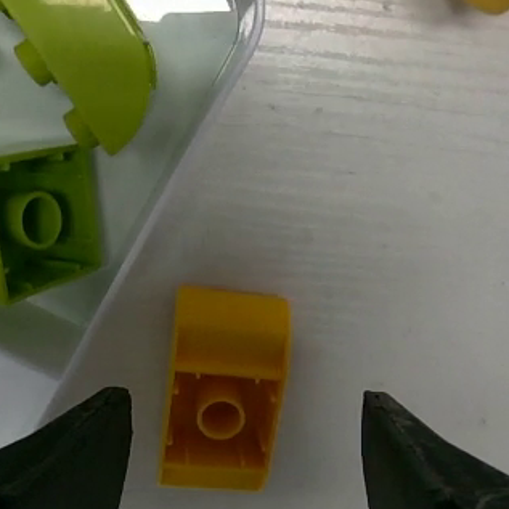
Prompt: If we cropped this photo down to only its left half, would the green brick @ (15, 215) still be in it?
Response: yes

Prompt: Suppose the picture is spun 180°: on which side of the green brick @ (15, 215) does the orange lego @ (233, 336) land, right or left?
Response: left

